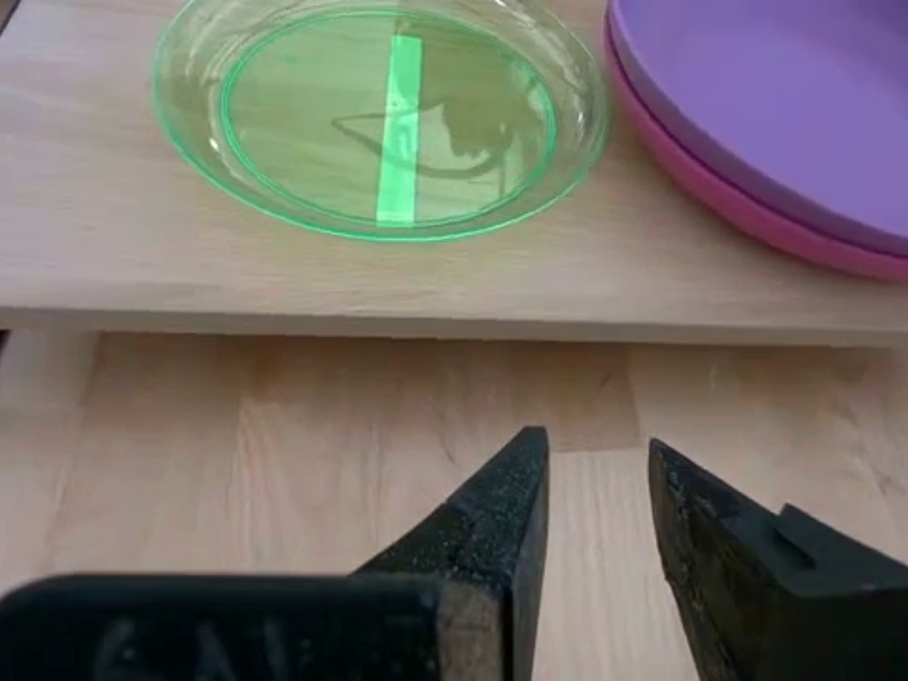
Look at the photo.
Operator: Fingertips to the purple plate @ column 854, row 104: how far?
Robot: Roughly 23.8 cm.
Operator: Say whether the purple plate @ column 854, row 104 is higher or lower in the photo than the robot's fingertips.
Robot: Higher.
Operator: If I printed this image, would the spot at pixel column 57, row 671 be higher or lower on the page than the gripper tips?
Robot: Lower.
